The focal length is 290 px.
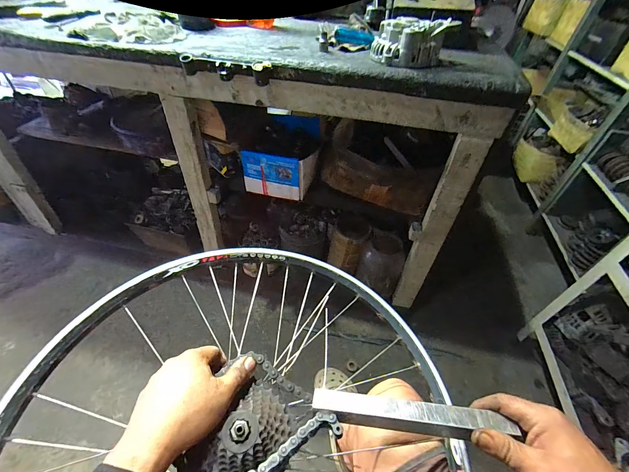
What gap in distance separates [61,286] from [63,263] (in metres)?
0.120

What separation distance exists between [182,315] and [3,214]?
2.851ft

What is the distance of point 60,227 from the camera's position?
125.3cm

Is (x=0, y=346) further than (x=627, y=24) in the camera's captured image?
No

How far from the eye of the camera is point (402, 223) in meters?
0.939

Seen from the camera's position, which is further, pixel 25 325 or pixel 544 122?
pixel 544 122

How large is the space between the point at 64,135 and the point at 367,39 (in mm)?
1121

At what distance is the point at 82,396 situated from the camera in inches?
34.46

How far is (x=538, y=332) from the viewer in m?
1.000

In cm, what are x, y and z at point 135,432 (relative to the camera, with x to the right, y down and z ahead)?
(-17.0, 18.7, 27.6)

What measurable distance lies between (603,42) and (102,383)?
2.375 m

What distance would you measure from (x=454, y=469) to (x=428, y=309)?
0.772 metres

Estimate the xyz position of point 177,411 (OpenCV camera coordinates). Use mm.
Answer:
(-136, 174, 288)

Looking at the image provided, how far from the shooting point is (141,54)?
26.03 inches

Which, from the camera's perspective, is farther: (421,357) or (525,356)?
(525,356)

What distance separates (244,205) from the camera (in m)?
1.250

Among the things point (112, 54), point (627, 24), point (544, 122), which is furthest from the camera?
point (544, 122)

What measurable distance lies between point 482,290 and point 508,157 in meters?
0.943

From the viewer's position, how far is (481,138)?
634mm

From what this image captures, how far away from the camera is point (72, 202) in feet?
4.209

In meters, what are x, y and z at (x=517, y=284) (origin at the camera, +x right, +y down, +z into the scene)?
(0.904, 0.215, 1.301)

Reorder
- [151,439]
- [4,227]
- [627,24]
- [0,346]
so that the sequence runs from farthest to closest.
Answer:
[4,227], [627,24], [0,346], [151,439]

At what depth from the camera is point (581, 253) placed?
1.192m
